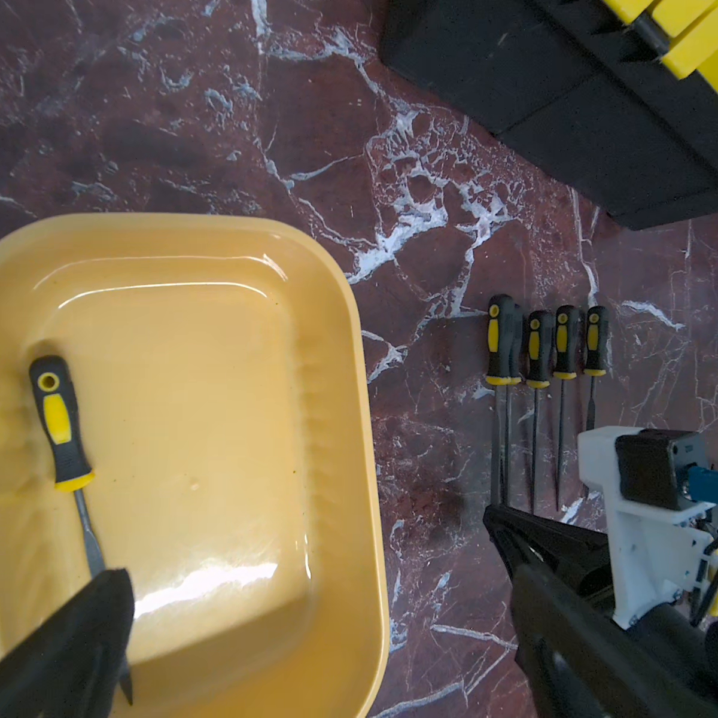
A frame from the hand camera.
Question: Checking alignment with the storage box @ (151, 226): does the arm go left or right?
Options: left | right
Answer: left

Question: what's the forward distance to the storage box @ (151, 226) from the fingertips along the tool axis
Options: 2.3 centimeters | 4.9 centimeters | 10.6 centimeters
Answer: 10.6 centimeters

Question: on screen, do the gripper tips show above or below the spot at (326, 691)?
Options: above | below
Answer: above

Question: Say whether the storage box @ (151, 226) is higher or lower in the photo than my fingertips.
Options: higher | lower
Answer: higher

